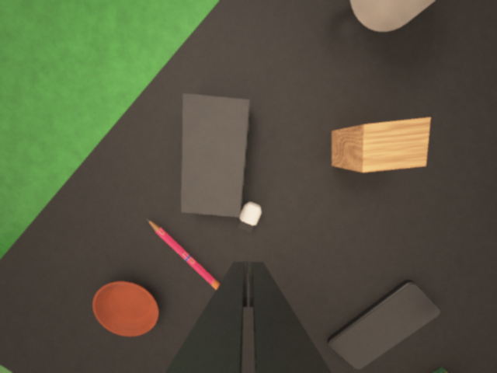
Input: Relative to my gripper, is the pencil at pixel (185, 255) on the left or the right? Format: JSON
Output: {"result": "left"}
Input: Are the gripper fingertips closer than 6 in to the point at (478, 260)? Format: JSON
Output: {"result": false}
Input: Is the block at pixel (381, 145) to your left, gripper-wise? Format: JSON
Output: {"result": false}
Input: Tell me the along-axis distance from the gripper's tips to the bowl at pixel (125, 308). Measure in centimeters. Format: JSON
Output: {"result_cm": 10.7}
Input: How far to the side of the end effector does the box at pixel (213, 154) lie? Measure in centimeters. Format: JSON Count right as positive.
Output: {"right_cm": -3.6}
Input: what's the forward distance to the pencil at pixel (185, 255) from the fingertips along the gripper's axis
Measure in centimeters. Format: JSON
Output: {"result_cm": 10.7}
